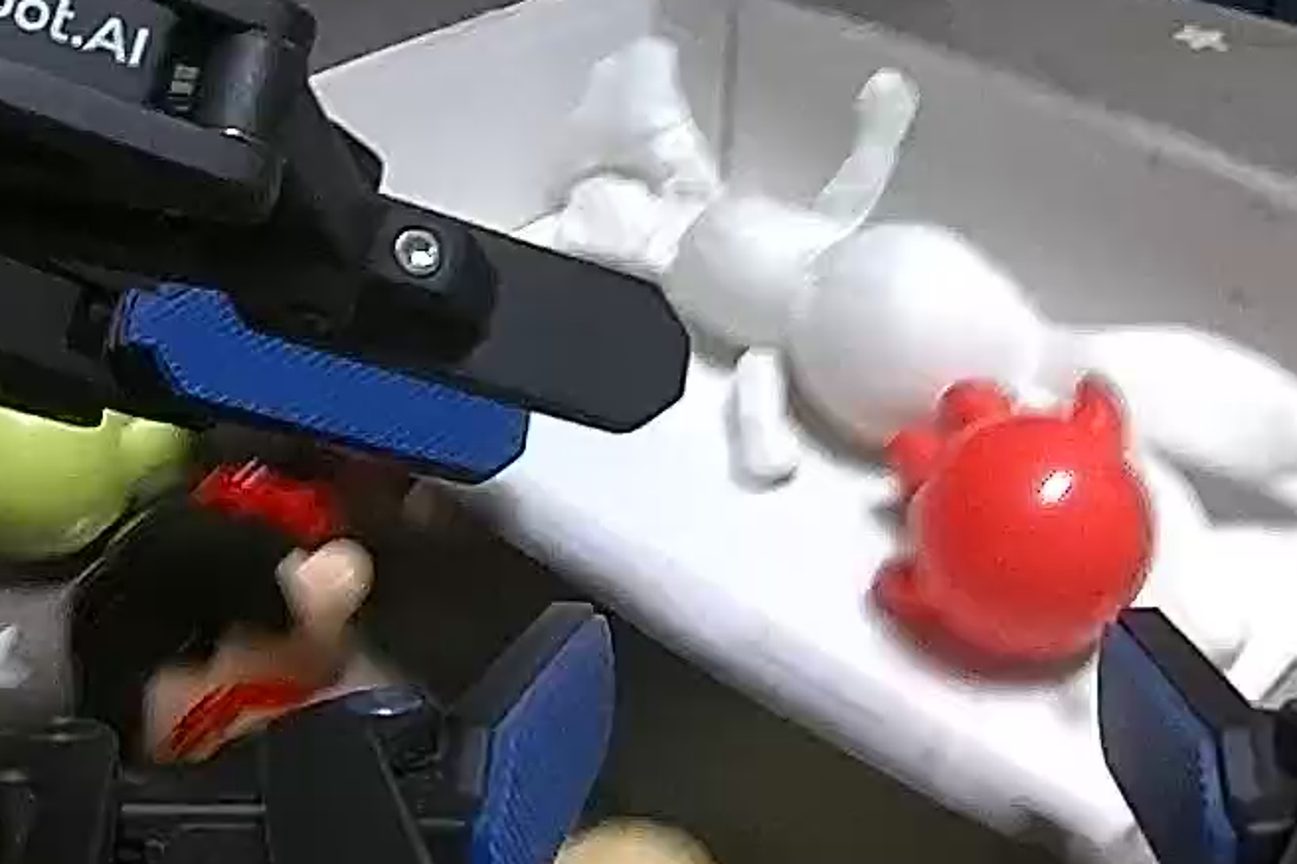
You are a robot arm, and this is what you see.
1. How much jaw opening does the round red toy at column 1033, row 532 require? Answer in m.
0.047
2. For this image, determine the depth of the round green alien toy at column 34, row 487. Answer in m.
0.282
